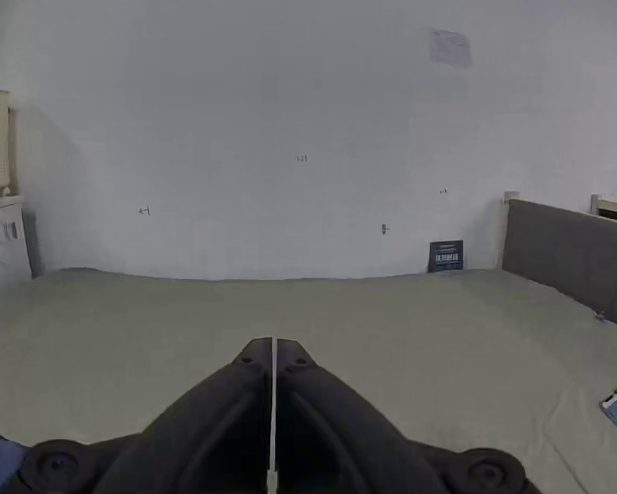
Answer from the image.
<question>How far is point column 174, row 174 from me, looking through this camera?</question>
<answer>1089 millimetres</answer>
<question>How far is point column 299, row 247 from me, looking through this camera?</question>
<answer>1214 millimetres</answer>
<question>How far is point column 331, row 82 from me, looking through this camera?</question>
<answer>1068 millimetres</answer>
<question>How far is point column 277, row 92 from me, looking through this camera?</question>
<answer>1056 millimetres</answer>
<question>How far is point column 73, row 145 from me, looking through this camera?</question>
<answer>1005 millimetres</answer>
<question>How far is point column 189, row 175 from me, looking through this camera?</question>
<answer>1098 millimetres</answer>
